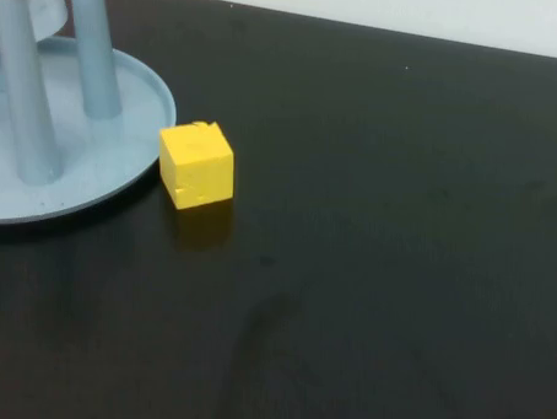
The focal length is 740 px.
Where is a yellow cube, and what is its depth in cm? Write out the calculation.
Position in the image: (195, 154)
Opposite edges: (189, 125), (204, 203)
Size in pixels = √((204 - 189)² + (203 - 125)²) = 79 px
Physical size ≈ 4.2 cm
Depth = focal length × physical size / size in pixels = 740 × 4.2 / 79 = 39.3 cm
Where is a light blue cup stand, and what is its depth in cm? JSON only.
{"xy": [84, 111], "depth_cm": 41.2}
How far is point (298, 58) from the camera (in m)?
0.497
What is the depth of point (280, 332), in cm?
33.0
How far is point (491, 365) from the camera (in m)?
0.335
